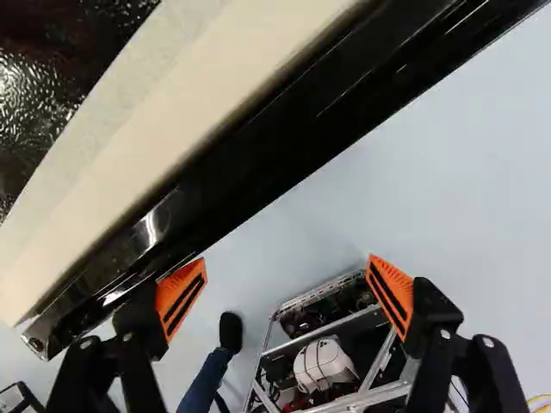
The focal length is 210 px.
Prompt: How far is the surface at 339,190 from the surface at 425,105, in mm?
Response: 431 millimeters or so.

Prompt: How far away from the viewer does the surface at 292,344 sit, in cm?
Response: Maybe 73.0 centimeters.

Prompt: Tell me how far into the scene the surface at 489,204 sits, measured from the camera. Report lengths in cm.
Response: The camera is 80.3 centimeters from the surface at 489,204.

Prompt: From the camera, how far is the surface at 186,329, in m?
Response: Around 1.220 meters.

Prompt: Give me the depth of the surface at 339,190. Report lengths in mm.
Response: 866 millimeters, roughly.

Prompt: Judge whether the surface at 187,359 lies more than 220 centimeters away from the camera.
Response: Nope.

